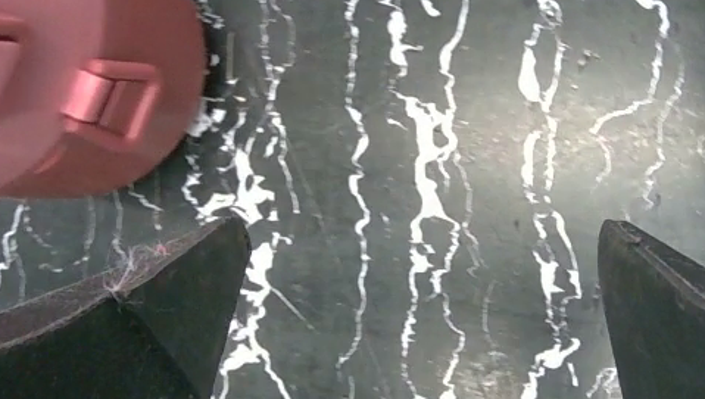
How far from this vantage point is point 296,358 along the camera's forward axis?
349 mm

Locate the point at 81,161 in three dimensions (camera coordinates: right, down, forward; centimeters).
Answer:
(-11.3, -1.7, 29.0)

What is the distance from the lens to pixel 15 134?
248mm

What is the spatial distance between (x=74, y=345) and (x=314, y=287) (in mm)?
259

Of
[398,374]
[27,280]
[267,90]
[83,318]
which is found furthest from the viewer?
[27,280]

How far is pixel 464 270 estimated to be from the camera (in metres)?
0.323

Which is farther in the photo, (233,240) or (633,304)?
(233,240)

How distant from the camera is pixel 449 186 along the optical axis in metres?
0.325

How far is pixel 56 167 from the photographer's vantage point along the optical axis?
0.921 feet

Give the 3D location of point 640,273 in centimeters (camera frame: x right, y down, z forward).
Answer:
(5.3, 1.4, 11.2)

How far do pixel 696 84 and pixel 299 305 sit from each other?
23.2 centimetres

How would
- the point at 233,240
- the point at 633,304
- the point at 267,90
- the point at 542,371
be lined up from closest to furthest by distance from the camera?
1. the point at 633,304
2. the point at 233,240
3. the point at 542,371
4. the point at 267,90

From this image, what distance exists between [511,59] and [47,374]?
275mm

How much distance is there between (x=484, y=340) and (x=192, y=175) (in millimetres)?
181

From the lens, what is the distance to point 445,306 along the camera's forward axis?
326 millimetres

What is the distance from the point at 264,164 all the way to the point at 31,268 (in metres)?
0.151

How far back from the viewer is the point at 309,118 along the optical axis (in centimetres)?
34.7

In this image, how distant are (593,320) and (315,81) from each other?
0.189m

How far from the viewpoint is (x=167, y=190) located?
14.61 inches

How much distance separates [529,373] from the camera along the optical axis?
1.028 ft

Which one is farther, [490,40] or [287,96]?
[287,96]

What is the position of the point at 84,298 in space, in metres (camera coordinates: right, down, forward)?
(-0.039, 0.014, 0.103)

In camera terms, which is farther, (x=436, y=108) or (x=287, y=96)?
(x=287, y=96)
